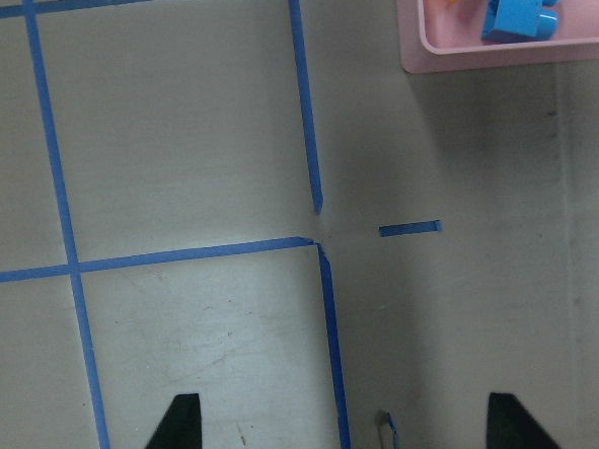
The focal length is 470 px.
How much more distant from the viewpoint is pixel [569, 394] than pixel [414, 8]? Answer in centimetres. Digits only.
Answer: 9.3
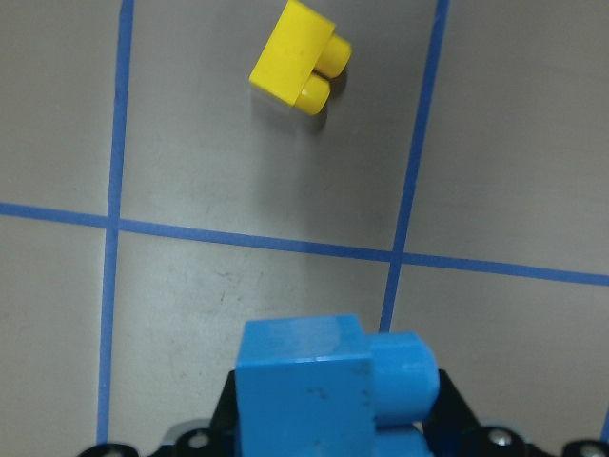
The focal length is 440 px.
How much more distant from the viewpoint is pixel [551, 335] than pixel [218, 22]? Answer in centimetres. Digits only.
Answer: 7.0
